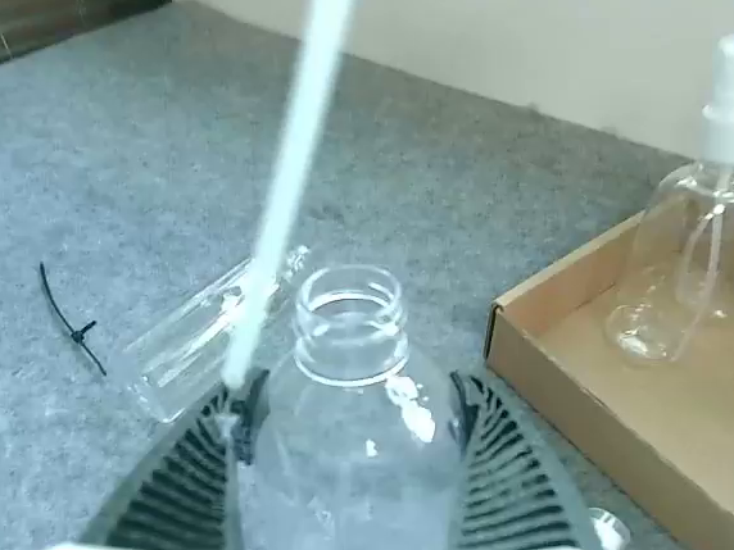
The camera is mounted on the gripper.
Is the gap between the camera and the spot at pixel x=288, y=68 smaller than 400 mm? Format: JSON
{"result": false}

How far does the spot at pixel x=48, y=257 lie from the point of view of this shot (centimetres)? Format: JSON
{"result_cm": 35.7}

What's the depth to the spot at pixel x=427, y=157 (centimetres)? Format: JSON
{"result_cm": 42.2}

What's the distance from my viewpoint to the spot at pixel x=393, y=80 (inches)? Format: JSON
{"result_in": 20.1}

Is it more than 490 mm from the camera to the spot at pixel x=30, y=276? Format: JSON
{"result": false}

